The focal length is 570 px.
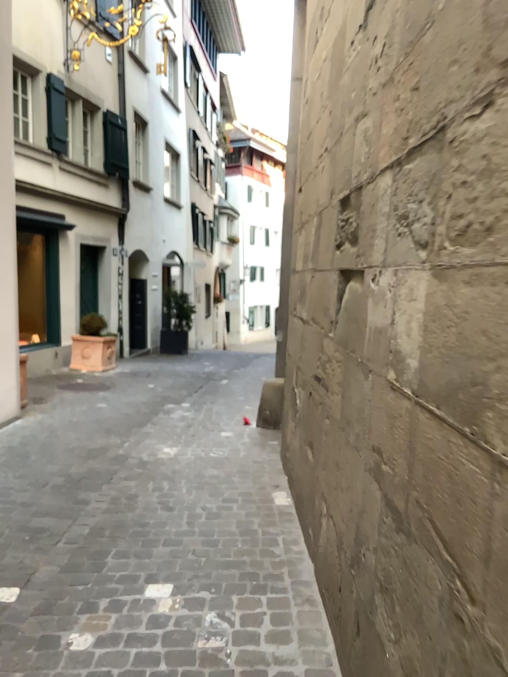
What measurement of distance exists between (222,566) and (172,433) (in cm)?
244

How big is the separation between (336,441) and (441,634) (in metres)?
1.12

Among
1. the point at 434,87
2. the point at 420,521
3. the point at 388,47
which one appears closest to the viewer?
the point at 420,521

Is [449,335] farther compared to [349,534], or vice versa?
[349,534]

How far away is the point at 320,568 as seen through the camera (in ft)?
7.44

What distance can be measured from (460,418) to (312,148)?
2777mm

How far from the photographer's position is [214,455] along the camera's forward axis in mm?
4328

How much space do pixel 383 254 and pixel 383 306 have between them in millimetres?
160

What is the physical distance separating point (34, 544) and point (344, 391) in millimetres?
1779

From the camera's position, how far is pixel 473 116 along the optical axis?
1.07m

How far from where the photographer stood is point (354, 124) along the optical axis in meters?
2.24

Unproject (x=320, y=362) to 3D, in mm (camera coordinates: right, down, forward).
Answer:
(324, 150, 2738)

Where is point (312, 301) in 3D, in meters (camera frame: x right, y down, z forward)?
(0.33, -0.17, 3.19)

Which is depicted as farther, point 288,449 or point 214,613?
point 288,449

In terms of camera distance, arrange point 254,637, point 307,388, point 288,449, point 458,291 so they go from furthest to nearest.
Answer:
point 288,449
point 307,388
point 254,637
point 458,291

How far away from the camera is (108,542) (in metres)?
2.82

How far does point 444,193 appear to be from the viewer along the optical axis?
3.92 feet

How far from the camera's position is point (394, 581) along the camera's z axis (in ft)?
4.50

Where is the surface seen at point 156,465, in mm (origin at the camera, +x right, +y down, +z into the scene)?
(-687, 955, 4039)

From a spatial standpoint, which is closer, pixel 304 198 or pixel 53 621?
pixel 53 621

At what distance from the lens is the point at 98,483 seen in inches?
143

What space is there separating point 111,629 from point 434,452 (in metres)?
1.57

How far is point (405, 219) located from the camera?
1.54m
